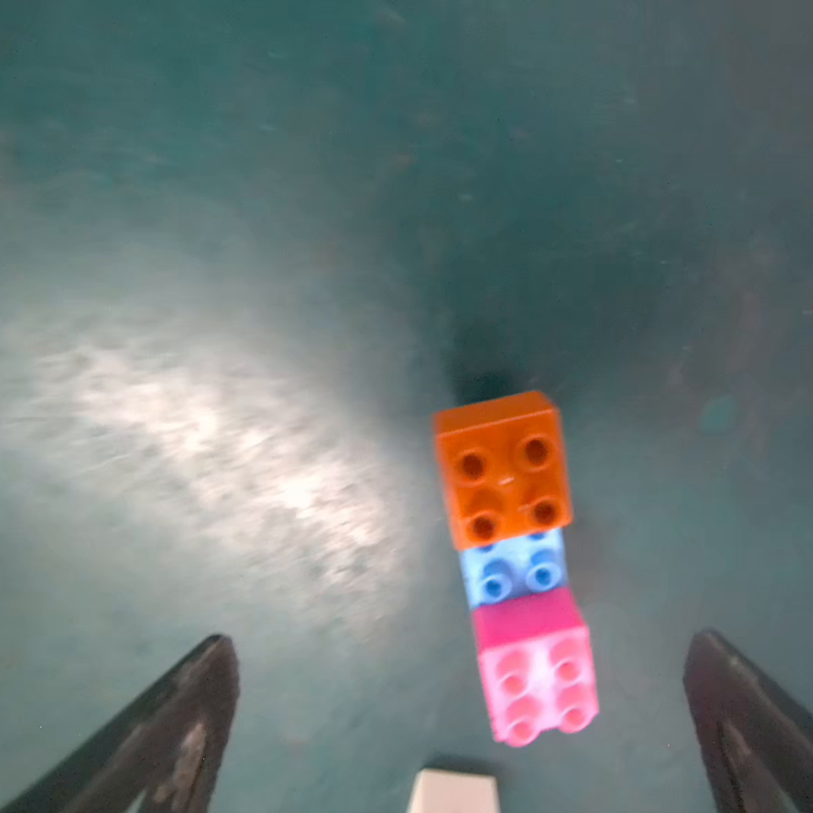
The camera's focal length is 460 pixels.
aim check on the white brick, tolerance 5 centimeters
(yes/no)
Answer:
no
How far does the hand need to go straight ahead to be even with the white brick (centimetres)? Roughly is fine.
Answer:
4 centimeters
